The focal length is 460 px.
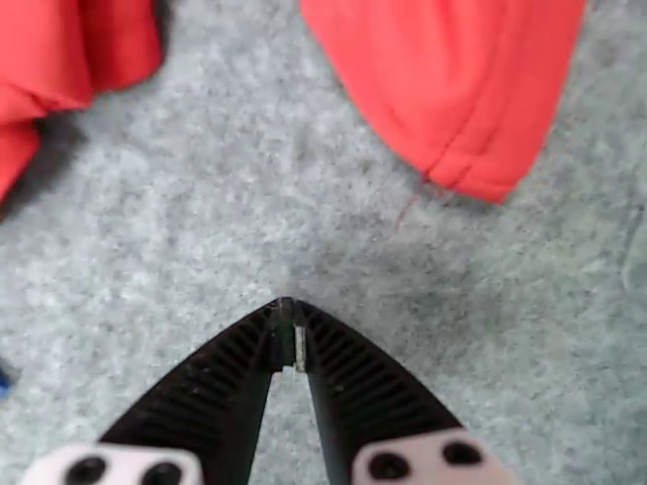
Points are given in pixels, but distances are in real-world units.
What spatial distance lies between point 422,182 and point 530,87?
3.3cm

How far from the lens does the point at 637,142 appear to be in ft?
0.35

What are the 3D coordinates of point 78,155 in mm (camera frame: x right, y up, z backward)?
(-55, 19, -108)

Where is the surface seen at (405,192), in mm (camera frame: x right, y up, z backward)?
(23, 11, -112)

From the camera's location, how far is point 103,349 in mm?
124

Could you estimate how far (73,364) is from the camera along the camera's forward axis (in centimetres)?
12.5

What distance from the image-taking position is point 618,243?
11.6 centimetres

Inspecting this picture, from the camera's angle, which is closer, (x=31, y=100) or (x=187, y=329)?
(x=31, y=100)

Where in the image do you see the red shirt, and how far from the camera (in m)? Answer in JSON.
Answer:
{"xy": [456, 92], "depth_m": 0.082}

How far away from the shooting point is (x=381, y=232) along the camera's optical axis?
0.375 feet

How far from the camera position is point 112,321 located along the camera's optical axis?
12.2 cm

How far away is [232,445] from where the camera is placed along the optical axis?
0.275 ft

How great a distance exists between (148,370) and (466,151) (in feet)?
0.32

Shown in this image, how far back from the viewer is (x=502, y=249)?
0.380ft

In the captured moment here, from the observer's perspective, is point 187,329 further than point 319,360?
Yes

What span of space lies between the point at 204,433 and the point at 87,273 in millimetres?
58

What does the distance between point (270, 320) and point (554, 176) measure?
0.08 metres

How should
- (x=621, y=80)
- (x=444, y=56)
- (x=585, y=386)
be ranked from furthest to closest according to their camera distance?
(x=585, y=386) > (x=621, y=80) > (x=444, y=56)
